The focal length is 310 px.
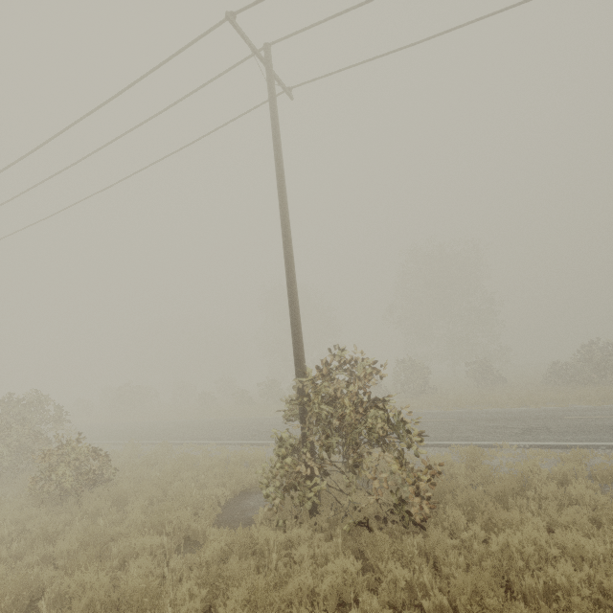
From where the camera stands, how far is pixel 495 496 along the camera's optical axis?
650cm

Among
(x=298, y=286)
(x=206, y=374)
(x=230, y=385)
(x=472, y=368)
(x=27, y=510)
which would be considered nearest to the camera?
(x=27, y=510)

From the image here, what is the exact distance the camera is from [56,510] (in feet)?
27.1

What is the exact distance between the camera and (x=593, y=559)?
462cm

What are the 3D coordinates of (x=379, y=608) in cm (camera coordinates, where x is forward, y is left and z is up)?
(404, -97, -398)

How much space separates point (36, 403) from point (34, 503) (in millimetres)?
7060

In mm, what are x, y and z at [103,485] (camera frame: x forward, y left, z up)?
(9438, 6238, -5500)

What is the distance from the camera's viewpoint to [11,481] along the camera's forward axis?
37.1 ft

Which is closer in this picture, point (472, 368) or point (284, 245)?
point (284, 245)

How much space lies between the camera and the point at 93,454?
917 centimetres

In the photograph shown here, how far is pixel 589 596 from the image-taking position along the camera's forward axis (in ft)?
13.2

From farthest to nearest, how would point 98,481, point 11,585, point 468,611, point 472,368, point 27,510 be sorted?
point 472,368 > point 98,481 > point 27,510 > point 11,585 > point 468,611

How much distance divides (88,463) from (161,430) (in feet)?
36.2

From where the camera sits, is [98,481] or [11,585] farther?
[98,481]

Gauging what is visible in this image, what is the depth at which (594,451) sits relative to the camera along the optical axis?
902 centimetres

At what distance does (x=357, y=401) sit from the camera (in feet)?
21.3

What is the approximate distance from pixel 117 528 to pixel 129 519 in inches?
31.4

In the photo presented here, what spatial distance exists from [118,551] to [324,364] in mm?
5468

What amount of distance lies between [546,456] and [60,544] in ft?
40.3

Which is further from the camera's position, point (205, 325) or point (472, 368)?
point (205, 325)

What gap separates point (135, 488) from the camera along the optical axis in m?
9.51
